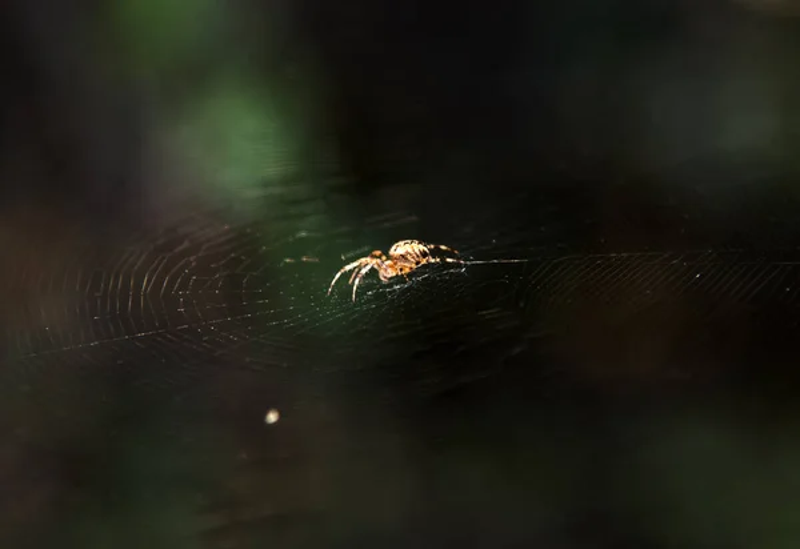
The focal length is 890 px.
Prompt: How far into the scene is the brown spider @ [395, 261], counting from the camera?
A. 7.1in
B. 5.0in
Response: A

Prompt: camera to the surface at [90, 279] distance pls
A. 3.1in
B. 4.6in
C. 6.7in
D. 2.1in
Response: C

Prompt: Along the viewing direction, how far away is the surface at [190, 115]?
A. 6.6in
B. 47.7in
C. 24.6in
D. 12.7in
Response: A

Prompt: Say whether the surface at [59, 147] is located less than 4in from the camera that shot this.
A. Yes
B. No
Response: B

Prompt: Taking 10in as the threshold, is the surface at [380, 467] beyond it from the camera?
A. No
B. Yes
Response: A

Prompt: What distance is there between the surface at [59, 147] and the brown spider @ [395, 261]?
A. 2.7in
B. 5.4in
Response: A

